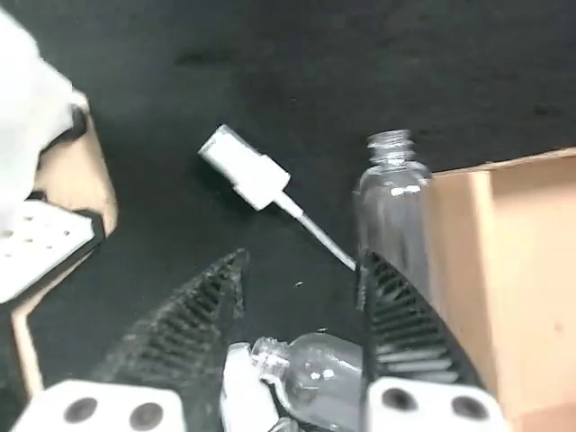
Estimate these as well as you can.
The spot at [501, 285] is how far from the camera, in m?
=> 0.233 metres
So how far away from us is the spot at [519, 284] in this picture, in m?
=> 0.235 metres
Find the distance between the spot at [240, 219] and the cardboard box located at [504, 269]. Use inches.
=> 6.0 inches
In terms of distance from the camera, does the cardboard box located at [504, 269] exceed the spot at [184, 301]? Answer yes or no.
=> yes
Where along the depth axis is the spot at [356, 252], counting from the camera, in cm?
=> 22.2 centimetres
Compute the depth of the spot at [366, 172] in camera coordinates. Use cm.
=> 21.5 centimetres
